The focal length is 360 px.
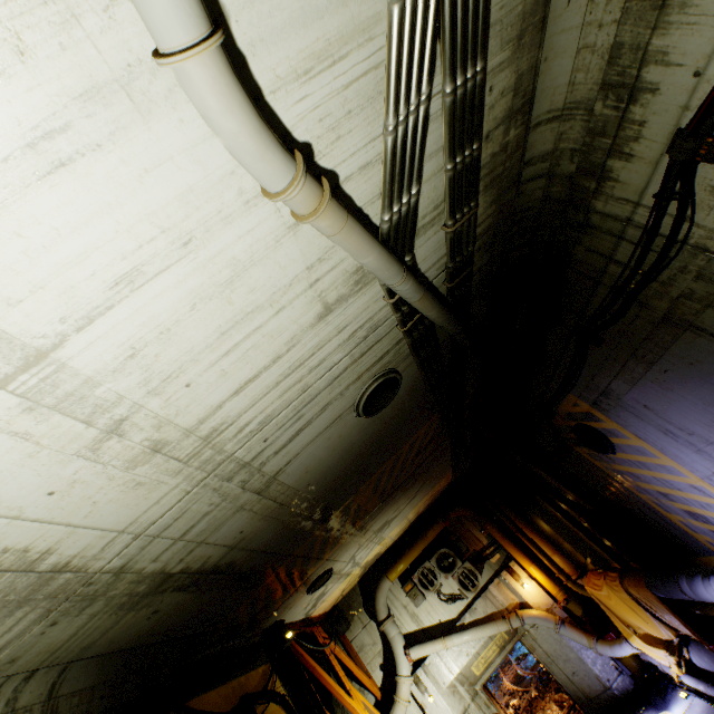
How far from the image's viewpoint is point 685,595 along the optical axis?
6332mm

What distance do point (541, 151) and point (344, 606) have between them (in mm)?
14686

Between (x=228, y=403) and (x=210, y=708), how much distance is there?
18.7ft

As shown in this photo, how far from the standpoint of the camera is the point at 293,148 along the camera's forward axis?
6.87 ft

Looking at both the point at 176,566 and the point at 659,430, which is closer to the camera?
the point at 176,566

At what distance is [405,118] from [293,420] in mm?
3025

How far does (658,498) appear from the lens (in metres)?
7.16

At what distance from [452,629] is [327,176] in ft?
46.4

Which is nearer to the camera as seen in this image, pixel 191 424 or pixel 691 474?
pixel 191 424

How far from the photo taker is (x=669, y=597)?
6977 millimetres

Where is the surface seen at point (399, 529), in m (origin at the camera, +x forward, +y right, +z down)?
(12.66, 1.52, 6.11)

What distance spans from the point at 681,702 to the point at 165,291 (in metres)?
13.5

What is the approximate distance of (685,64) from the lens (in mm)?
2863

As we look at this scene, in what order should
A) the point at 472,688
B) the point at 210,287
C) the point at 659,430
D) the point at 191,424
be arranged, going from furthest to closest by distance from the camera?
the point at 472,688 → the point at 659,430 → the point at 191,424 → the point at 210,287

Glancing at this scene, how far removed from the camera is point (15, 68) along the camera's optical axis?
4.45 feet

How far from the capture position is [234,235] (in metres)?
2.31

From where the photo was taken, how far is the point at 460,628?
38.3 feet

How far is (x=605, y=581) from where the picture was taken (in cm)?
932

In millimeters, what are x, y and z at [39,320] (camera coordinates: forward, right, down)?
(1883, -1674, -191)

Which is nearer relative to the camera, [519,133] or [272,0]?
[272,0]

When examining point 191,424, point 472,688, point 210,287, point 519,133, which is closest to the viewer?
point 210,287

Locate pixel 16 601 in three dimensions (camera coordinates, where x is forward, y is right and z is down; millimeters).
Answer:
(2910, -2778, 1996)

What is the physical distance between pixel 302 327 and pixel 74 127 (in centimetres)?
198
